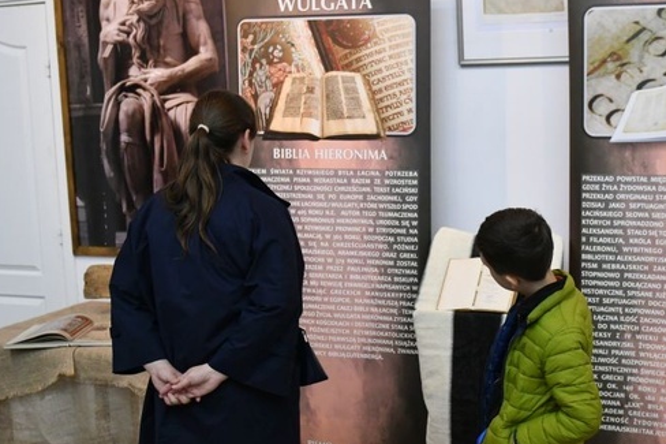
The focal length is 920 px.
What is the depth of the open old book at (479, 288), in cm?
313.5
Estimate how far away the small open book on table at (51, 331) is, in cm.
319.9
